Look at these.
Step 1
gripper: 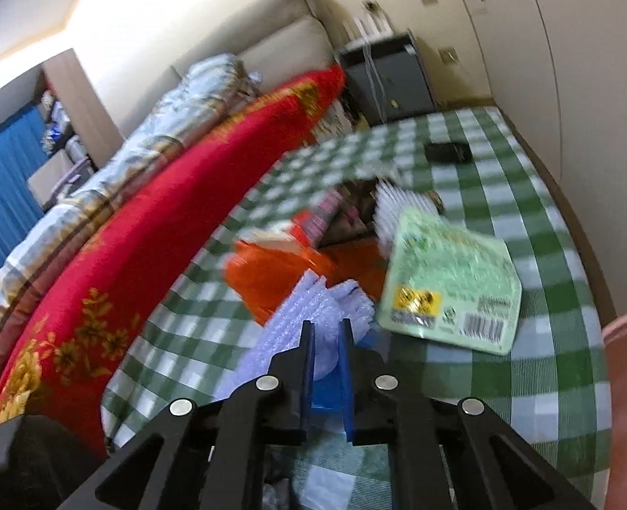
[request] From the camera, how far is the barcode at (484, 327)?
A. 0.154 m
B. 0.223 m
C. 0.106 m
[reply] A. 0.154 m
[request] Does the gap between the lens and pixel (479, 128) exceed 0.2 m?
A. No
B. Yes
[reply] B. Yes
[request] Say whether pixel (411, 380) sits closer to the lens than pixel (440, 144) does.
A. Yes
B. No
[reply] A. Yes
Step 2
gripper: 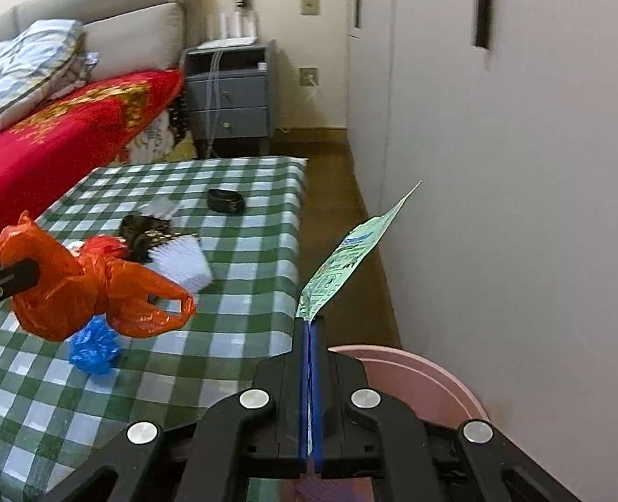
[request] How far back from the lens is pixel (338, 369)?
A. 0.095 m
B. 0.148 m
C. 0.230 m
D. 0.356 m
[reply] A. 0.095 m
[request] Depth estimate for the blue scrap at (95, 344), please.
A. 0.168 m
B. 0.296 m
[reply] B. 0.296 m
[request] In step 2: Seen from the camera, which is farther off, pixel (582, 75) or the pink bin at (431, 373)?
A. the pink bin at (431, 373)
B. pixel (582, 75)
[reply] A. the pink bin at (431, 373)
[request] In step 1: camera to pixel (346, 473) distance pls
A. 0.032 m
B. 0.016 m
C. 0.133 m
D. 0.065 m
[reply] C. 0.133 m
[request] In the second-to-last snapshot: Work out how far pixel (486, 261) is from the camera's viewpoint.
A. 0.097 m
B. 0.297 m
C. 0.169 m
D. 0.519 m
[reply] C. 0.169 m
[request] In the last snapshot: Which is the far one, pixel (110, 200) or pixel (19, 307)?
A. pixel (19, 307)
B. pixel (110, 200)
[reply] B. pixel (110, 200)
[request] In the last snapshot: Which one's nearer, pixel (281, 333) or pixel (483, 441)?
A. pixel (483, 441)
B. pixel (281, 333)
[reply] A. pixel (483, 441)
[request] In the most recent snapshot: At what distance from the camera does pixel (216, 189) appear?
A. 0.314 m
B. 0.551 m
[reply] B. 0.551 m
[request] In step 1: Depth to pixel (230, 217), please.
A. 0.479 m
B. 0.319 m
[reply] A. 0.479 m
